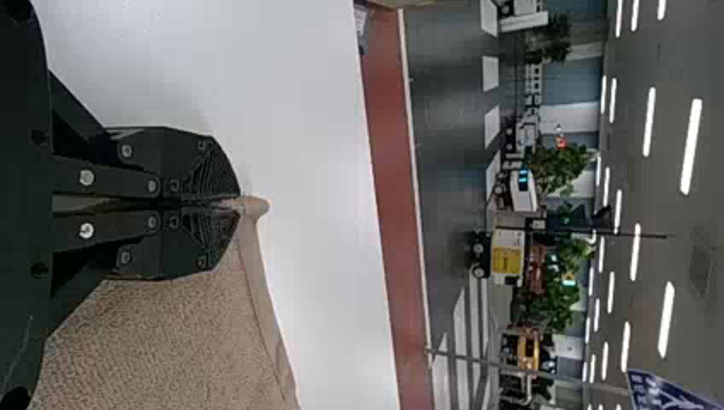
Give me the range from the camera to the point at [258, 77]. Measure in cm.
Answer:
23.6 centimeters.
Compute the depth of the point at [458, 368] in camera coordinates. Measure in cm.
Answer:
462.4 centimeters.
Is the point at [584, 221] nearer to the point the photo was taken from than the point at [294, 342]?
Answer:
Nope.
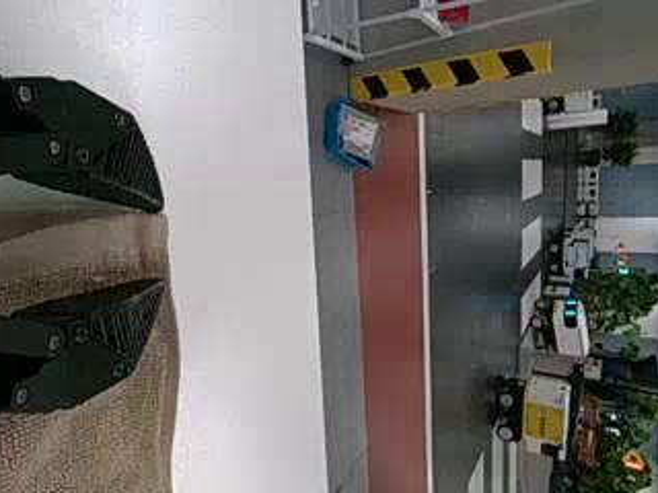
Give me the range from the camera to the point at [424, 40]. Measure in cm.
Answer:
171.9 centimeters.
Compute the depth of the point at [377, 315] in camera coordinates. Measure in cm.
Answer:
231.2 centimeters.
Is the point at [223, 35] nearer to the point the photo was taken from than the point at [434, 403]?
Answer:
Yep.
